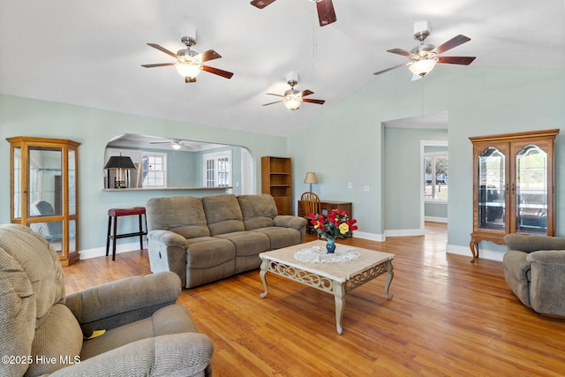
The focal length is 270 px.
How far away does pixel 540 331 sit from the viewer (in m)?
2.16

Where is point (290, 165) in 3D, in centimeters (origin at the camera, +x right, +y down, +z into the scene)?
(22, -60, 715)

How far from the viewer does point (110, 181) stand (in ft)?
16.8

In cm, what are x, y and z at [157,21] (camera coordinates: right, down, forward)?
(-136, -182, 297)

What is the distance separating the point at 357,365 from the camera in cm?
180

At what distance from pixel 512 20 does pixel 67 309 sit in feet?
13.5

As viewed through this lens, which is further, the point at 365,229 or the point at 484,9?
the point at 365,229

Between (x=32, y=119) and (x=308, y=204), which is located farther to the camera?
(x=308, y=204)

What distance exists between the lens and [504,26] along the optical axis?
2.76 meters

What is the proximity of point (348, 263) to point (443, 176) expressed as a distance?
6882mm

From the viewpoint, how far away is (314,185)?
22.0 ft

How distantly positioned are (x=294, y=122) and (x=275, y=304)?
15.5ft

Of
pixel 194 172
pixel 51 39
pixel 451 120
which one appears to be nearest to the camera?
pixel 51 39

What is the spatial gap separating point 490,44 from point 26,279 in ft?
15.1

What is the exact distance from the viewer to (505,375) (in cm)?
169

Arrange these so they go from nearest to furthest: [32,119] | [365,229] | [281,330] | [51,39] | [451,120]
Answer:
[281,330], [51,39], [32,119], [451,120], [365,229]

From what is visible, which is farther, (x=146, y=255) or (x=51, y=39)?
(x=146, y=255)

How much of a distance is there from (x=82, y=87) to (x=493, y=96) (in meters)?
6.04

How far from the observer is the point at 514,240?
2.96 meters

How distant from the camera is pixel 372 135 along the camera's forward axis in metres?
5.56

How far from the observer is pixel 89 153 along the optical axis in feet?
14.1

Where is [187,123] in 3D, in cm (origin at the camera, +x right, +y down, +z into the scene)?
(-185, -128, 533)

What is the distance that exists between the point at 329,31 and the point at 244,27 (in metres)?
1.22
